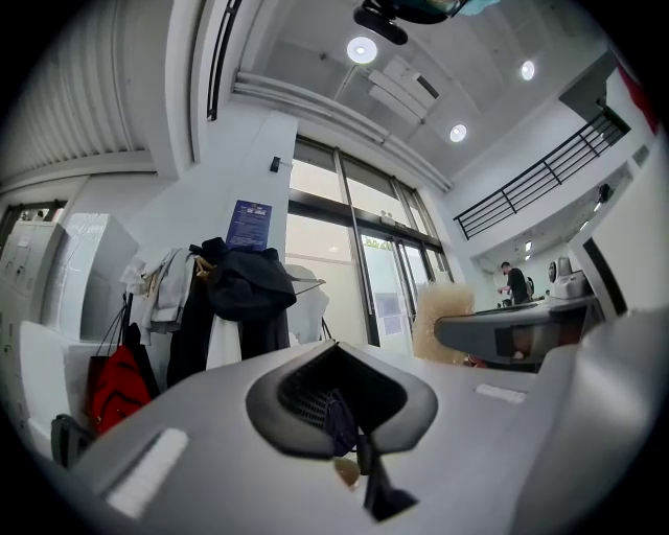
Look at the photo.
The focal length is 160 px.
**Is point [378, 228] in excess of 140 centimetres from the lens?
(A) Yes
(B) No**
(A)

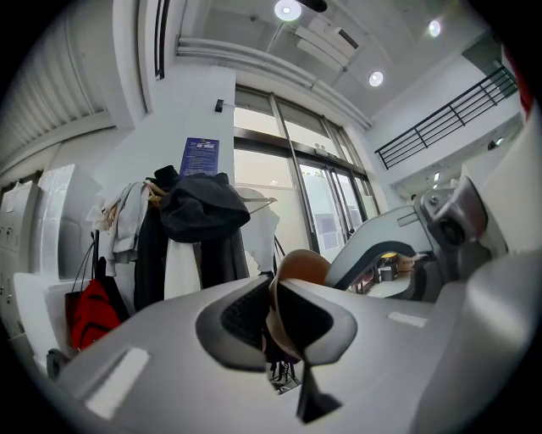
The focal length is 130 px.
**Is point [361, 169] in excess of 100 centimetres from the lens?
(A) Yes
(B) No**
(A)

